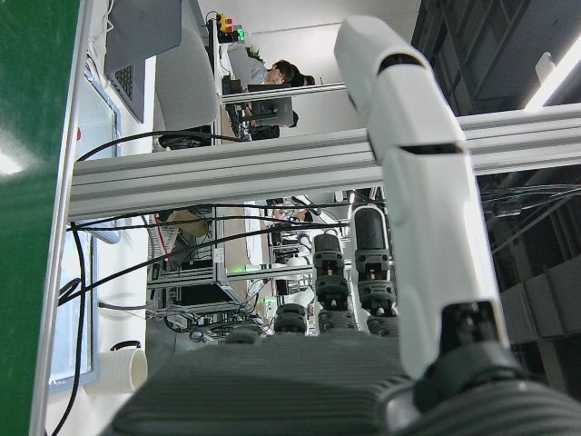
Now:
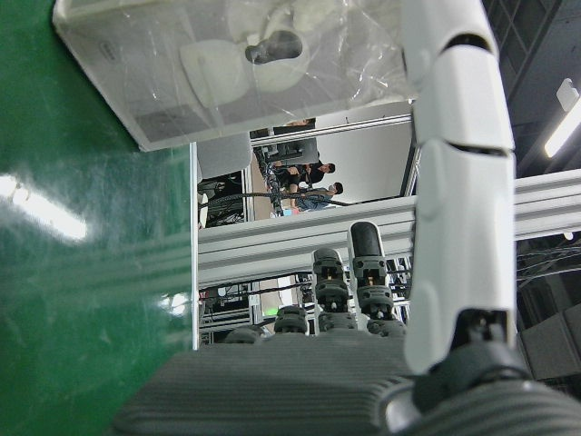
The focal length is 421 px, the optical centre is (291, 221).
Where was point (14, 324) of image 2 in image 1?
out of view
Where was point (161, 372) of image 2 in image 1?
on the gripper
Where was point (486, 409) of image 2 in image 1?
on the gripper
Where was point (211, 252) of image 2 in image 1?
[118, 179]
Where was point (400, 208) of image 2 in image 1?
[312, 143]
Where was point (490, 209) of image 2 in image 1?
moved
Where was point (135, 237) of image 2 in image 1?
out of view
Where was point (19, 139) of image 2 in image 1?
out of view
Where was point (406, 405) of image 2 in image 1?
on the gripper
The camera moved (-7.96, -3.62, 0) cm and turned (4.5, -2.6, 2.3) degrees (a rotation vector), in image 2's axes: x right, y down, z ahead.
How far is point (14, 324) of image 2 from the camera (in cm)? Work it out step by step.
In image 1: out of view, so can't triangulate
Depth by eye ≈ 12.0 cm
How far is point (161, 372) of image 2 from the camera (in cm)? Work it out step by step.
In image 1: it moves with the camera, so can't triangulate
Depth by eye ≈ 9.3 cm
